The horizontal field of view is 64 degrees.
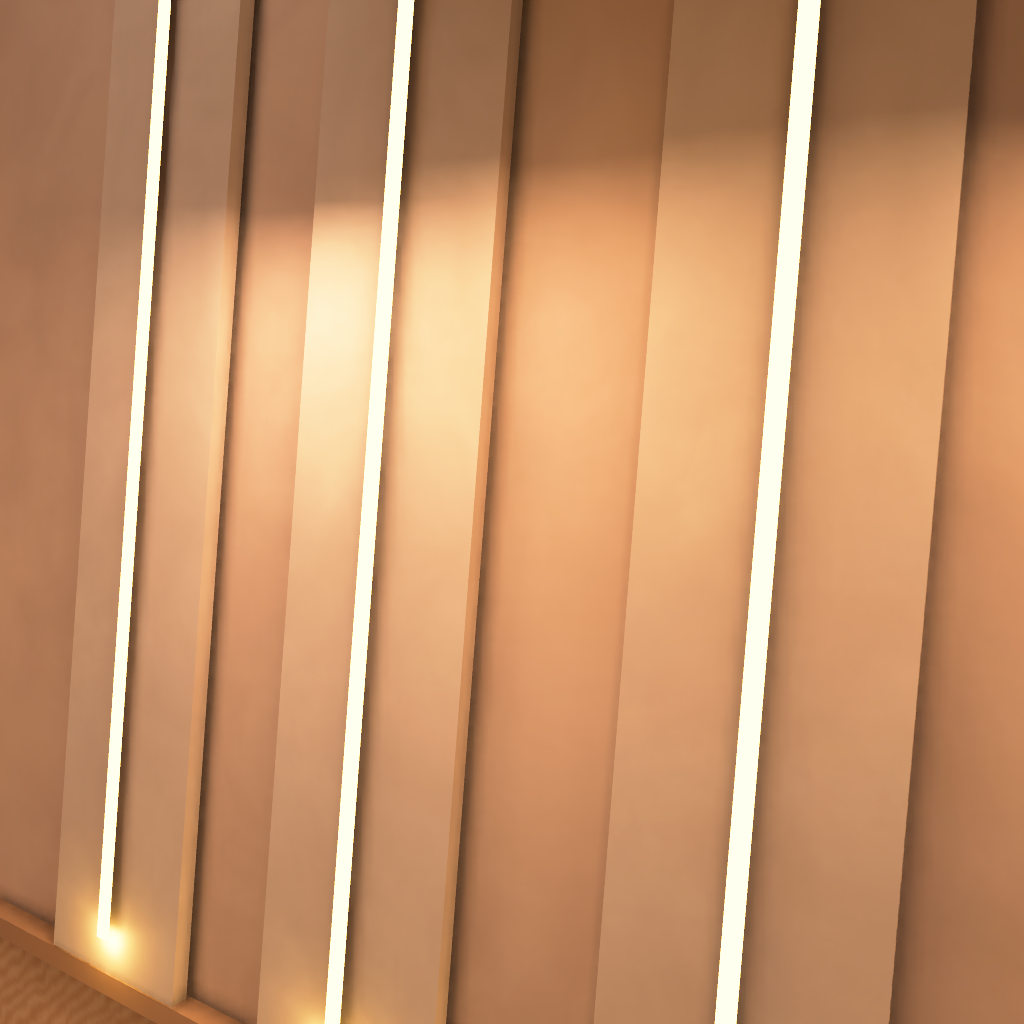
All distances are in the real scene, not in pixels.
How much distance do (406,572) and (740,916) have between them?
2.666ft

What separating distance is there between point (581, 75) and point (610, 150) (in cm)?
15.9

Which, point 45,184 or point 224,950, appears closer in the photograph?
point 224,950

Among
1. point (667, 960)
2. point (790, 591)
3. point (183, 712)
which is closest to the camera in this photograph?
point (790, 591)

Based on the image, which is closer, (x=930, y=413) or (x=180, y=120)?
(x=930, y=413)

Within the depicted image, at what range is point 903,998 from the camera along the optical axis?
3.969 ft

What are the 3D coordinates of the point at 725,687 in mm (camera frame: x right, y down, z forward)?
(334, 275, 1287)

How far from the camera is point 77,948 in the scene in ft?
6.669

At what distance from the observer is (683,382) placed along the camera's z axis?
52.28 inches

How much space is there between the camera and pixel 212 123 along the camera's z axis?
6.095 ft

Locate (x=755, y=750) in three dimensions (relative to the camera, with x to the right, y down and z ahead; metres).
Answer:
(0.366, 0.358, 1.234)

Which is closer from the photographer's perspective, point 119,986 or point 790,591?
point 790,591

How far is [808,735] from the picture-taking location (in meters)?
1.227

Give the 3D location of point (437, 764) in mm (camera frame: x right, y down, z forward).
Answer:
(-140, 473, 1539)

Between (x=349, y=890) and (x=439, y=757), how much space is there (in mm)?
342

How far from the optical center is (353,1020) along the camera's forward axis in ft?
5.322

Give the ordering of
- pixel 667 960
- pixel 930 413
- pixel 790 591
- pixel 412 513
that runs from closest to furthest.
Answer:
pixel 930 413 < pixel 790 591 < pixel 667 960 < pixel 412 513

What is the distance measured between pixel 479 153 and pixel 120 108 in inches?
42.33

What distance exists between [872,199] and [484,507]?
2.654 feet

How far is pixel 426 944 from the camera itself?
60.78 inches

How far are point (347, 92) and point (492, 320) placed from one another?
60.2 centimetres

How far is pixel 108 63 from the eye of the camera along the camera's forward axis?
212.4 cm

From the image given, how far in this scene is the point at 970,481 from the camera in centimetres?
118.1
